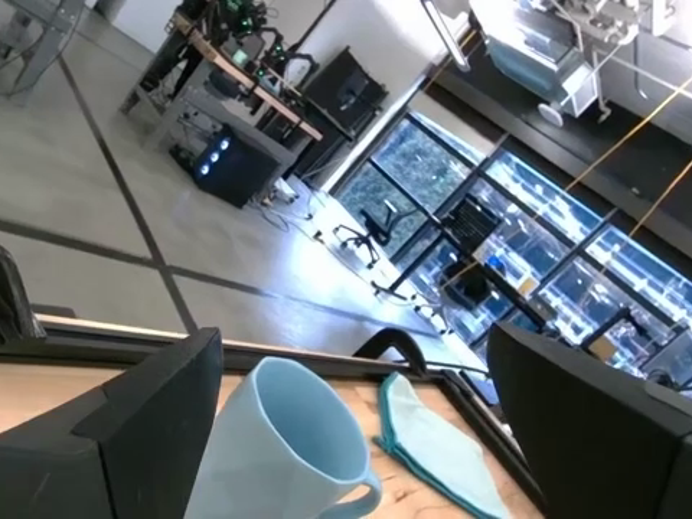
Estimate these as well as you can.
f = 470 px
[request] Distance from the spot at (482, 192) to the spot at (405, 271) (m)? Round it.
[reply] 1.2
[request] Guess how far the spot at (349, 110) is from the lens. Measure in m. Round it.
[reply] 5.0
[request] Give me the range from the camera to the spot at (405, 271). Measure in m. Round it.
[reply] 5.3
